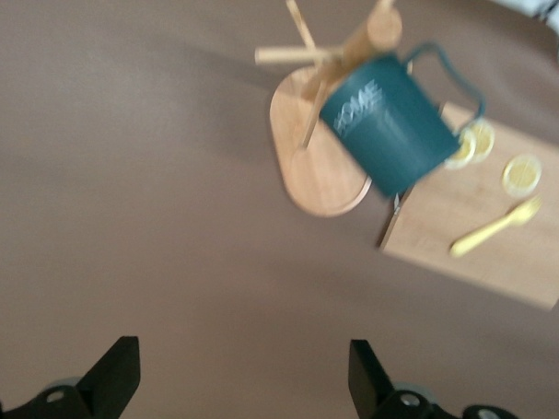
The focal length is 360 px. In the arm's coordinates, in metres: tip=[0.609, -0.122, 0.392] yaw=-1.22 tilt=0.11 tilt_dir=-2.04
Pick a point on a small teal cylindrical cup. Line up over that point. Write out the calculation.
Small teal cylindrical cup: pixel (379, 114)
Spot straight below the gripper: (241, 222)
Offset right in the image ≈ 0.105 m
Offset up in the image ≈ 0.123 m
Image right, in the arm's axes = (cos(yaw), sin(yaw)) = (cos(-1.22), sin(-1.22)) = (0.344, -0.939)
Image up, in the arm's axes = (-sin(yaw), cos(yaw)) = (0.939, 0.344)
Move = offset right × image right + offset up × image up = 0.105 × (0.344, -0.939) + 0.123 × (0.939, 0.344) = (0.152, -0.056) m
Target = tip + move = (0.609, -0.122) + (0.152, -0.056) = (0.761, -0.178) m
Length of the move = √(0.152² + (-0.056)²) = 0.162 m
Lined up already (within 0.02 m)? 0.162 ≥ 0.02, so no
